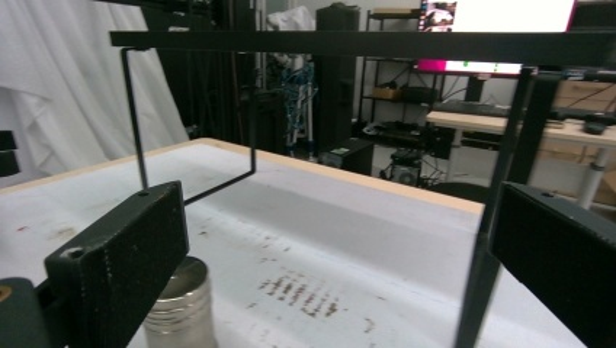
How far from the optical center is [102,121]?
1657 millimetres

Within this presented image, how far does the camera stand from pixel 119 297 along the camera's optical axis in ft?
0.202

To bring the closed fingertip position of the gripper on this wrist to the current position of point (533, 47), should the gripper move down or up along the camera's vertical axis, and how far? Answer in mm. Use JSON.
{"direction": "up", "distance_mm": 68}

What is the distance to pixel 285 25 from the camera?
2.752 meters

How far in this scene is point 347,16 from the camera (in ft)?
7.665

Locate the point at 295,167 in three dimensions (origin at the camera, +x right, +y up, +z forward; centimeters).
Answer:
(-2.2, 1.0, 57.8)

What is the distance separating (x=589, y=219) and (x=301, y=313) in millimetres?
229

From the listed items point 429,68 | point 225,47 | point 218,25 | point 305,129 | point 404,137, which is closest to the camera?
point 225,47

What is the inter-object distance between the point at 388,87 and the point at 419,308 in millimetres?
3039

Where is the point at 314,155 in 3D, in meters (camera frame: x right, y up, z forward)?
(0.058, 0.148, 2.733)

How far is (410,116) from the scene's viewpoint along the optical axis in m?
3.234

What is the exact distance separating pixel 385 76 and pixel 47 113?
2.844m

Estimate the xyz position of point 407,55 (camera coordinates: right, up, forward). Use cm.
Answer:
(5.8, 6.8, 18.3)

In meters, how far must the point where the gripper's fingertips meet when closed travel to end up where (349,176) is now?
0.491

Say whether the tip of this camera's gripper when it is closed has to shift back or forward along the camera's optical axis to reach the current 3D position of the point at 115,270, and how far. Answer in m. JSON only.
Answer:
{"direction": "back", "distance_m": 0.052}

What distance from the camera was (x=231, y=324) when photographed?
0.818 feet

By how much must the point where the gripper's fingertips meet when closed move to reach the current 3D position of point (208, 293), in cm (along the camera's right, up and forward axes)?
(-6.8, -6.5, 7.4)

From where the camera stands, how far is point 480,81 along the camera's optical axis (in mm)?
1556

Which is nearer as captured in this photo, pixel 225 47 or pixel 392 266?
pixel 225 47

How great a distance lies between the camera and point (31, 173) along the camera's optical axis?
151.6 cm

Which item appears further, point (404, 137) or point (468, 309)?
point (404, 137)

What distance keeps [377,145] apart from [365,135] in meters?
0.204

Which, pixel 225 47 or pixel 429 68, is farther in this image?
pixel 429 68

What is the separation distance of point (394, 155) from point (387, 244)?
1411 millimetres

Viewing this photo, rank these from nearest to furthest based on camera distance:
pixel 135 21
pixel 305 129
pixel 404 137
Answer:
pixel 135 21, pixel 305 129, pixel 404 137

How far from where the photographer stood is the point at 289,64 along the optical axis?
8.304 feet

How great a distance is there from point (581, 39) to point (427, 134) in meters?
2.779
